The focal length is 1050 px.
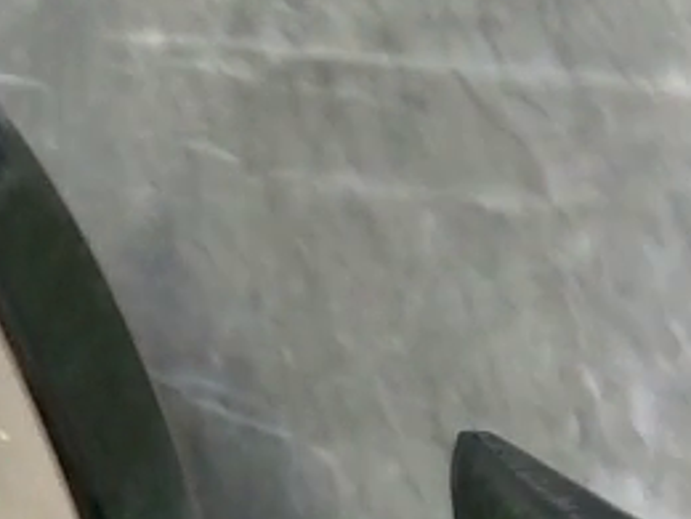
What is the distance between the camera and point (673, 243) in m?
0.245

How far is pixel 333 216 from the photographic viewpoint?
0.284m

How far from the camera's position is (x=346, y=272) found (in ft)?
0.904

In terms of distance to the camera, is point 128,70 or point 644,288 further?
point 128,70

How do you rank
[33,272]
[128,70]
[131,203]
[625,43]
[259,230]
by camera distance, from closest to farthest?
[33,272] < [625,43] < [259,230] < [131,203] < [128,70]

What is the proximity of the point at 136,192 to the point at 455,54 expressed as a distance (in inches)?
4.01

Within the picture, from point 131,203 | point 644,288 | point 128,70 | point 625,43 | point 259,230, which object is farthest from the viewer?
point 128,70

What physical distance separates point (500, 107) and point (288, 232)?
0.209 feet

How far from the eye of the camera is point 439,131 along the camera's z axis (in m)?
0.281

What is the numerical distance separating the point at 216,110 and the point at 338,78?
0.040m

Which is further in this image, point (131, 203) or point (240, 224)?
point (131, 203)

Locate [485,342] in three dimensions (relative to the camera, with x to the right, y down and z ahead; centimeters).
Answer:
(3.2, 2.0, 25.3)

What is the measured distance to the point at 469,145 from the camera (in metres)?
0.276

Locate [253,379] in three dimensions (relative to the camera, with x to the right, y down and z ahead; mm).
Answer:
(-24, 31, 273)

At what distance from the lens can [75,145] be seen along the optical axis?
0.336 m

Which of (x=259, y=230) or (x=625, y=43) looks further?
(x=259, y=230)

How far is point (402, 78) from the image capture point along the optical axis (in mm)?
293

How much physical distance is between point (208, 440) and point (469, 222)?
0.285 ft

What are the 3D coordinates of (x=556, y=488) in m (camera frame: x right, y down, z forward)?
(0.023, 0.026, 0.119)

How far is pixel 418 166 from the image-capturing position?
0.918 feet

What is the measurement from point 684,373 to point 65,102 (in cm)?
21.5

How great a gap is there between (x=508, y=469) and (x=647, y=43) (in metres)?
0.168

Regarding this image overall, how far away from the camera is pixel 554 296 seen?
25.1 cm
